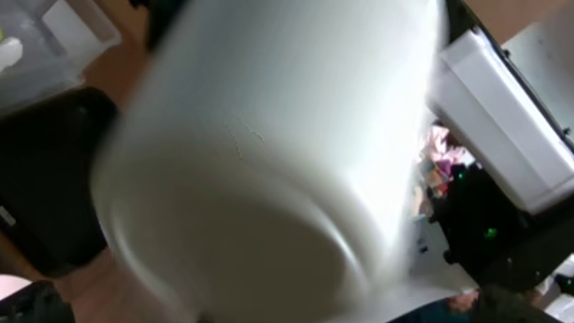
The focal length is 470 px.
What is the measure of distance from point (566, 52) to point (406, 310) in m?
3.39

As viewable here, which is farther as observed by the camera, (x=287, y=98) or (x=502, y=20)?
(x=502, y=20)

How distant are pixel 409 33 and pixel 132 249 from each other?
7.0 cm

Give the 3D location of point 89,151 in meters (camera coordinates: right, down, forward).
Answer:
(-0.280, -0.015, 0.648)

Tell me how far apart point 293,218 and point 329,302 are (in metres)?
0.02

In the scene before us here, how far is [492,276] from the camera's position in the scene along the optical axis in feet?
1.31

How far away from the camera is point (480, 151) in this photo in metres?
0.35

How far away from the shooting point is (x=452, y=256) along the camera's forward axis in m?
0.43

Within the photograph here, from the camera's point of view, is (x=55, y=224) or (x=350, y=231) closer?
(x=350, y=231)

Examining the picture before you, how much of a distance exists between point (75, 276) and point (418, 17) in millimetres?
524

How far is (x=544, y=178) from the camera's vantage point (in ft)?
1.19

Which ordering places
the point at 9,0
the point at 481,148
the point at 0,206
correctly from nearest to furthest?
the point at 481,148
the point at 0,206
the point at 9,0

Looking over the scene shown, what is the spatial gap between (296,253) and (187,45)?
43 mm

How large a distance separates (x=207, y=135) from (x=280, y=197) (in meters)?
0.01

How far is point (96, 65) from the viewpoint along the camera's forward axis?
2.593 ft

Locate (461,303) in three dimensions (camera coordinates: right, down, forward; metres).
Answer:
(0.155, 0.126, 0.425)

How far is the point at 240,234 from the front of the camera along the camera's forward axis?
0.246 feet

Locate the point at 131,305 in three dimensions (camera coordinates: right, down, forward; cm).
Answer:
(-19.0, 17.4, 56.5)

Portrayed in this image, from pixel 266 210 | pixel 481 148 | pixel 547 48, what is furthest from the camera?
pixel 547 48

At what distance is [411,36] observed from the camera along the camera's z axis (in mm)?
98

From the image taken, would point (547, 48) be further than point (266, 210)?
Yes

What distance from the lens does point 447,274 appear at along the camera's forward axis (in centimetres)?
42.1

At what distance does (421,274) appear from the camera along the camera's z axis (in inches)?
17.14
